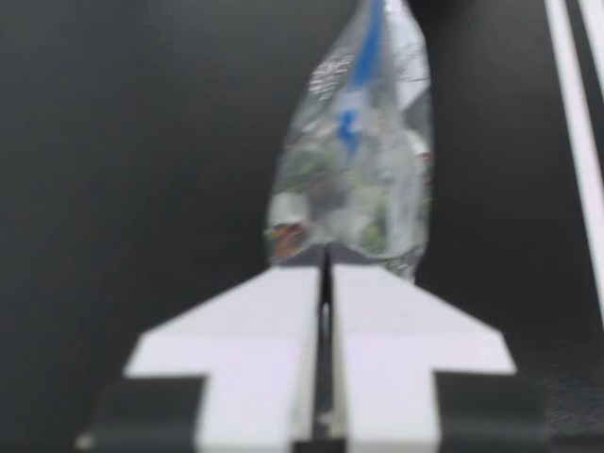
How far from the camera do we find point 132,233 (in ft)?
1.077

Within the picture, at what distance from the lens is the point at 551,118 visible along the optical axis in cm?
40.3

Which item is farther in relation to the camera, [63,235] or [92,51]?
[92,51]

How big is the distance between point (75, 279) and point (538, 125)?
0.300m

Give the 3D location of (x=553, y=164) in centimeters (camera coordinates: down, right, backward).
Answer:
(-3.7, 14.6, -37.8)

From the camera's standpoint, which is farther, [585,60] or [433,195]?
[585,60]

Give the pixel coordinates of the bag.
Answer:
(355, 179)

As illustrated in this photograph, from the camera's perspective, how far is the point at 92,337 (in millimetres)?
292

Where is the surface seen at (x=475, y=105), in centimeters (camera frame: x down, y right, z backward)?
(-8.0, 10.5, -40.9)

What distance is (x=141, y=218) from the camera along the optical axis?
0.335 m

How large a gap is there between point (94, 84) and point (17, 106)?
0.050 meters

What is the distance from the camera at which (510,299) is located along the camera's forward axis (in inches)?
12.51

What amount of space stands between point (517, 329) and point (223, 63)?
0.852 ft

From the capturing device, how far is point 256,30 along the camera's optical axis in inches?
17.31

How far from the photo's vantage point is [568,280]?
0.326m

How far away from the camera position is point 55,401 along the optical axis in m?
0.273

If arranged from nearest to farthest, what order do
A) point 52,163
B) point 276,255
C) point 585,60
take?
point 276,255 < point 52,163 < point 585,60

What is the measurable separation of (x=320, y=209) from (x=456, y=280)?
0.087 metres
